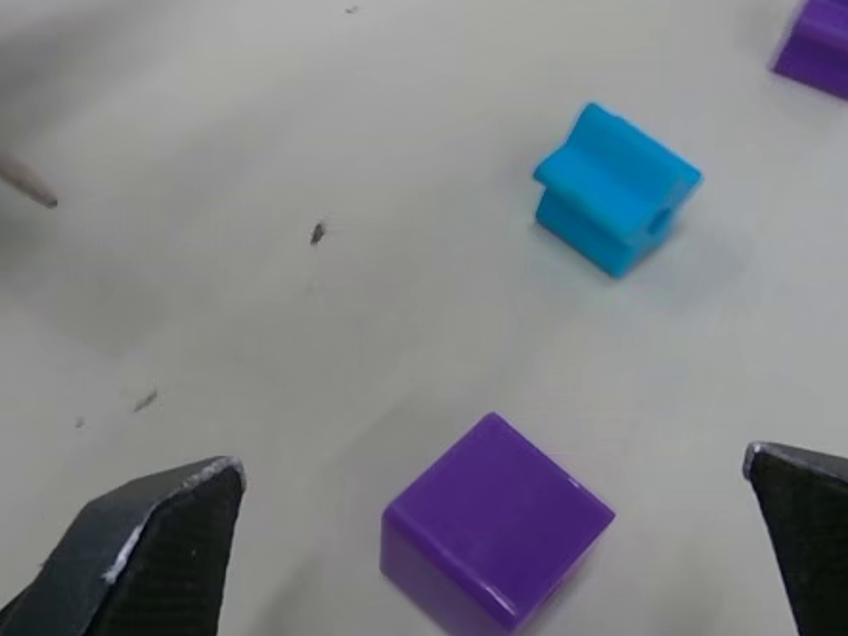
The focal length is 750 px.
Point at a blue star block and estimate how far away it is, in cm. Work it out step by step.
Position in the image: (615, 184)
Edges: (556, 149), (669, 234)
Size in the image = sqrt((669 - 556)^2 + (234 - 149)^2) = 141 px
Real size ≈ 3.4 cm
Distance = focal length * real size / size in the image = 750 * 3.4 / 141 = 18.1 cm
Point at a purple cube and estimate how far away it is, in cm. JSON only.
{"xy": [494, 531], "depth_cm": 11.4}
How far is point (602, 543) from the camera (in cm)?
14.0
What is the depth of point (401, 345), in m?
0.17
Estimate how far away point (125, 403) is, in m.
0.15
